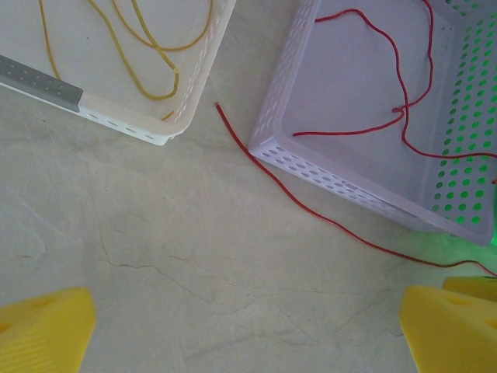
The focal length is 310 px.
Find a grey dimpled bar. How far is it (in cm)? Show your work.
Position in the image: (18, 75)
Endpoints: (34, 95), (43, 73)
Apparent size = √((43 − 34)² + (95 − 73)²) = 24 px
True size ≈ 1.4 cm
Distance = focal length × true size / apparent size = 310 × 1.4 / 24 = 18.1 cm
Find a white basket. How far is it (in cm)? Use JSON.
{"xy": [335, 81], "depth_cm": 34.8}
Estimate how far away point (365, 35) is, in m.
0.373
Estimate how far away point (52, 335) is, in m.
0.075
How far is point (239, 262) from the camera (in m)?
0.287
